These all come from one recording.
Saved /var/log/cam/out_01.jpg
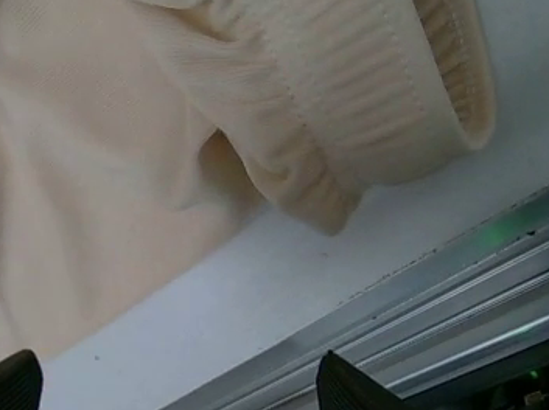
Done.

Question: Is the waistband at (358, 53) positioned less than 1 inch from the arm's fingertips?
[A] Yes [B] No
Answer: B

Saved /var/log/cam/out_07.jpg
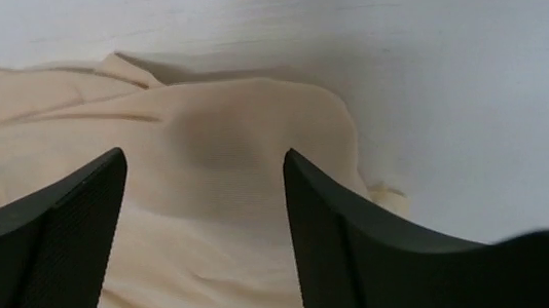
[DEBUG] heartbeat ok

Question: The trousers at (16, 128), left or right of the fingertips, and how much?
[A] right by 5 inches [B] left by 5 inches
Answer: B

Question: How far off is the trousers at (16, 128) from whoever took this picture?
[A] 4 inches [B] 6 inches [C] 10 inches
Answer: C

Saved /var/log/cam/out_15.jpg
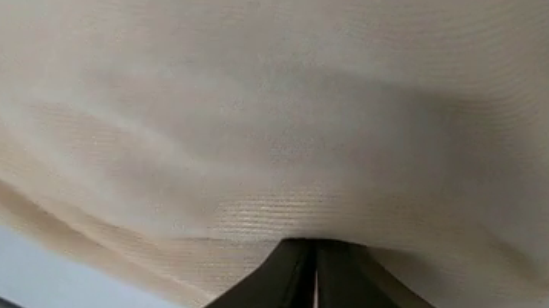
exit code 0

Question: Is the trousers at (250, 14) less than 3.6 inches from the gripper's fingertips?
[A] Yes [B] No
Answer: A

